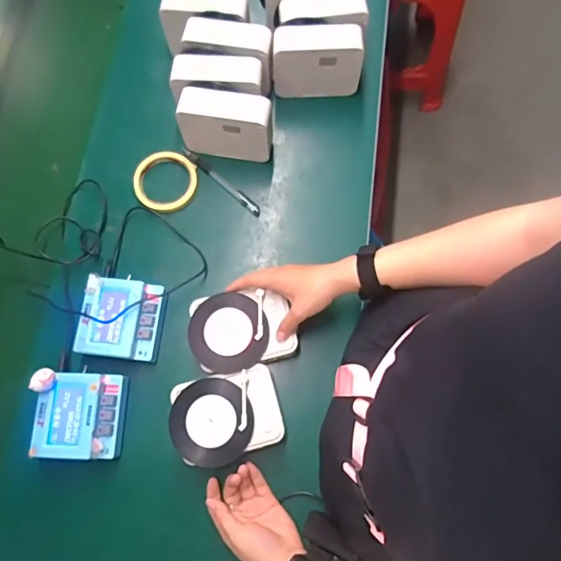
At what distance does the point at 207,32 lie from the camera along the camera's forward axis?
2.045 feet

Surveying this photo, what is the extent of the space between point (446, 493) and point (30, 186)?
2.706ft

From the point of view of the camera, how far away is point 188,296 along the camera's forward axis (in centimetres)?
62.6

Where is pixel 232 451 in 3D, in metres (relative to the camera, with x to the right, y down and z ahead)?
(-0.057, 0.202, 0.527)

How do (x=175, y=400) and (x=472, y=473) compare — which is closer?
(x=472, y=473)

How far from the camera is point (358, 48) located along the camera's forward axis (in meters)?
0.619

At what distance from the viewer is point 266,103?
59.4 cm

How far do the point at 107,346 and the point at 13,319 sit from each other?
0.408 meters

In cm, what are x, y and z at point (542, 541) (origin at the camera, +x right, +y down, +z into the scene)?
(11.1, 11.1, 19.1)

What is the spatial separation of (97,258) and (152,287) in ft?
0.338

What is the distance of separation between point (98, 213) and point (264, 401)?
1.188ft

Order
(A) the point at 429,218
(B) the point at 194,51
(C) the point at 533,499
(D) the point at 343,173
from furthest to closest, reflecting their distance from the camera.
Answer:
(A) the point at 429,218 > (D) the point at 343,173 > (B) the point at 194,51 > (C) the point at 533,499

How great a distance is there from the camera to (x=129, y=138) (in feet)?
2.264

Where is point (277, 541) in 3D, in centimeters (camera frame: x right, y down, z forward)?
(-0.4, 28.9, 49.4)

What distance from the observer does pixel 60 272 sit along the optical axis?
2.096 ft

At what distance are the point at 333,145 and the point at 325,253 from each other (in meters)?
0.182

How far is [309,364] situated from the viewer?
0.612m

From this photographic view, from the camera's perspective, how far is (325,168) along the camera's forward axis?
0.699 meters

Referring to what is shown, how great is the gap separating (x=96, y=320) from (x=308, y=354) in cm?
28.2

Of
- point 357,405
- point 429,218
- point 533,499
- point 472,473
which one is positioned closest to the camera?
point 533,499

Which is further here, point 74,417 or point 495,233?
point 74,417

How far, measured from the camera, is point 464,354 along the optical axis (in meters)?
0.267
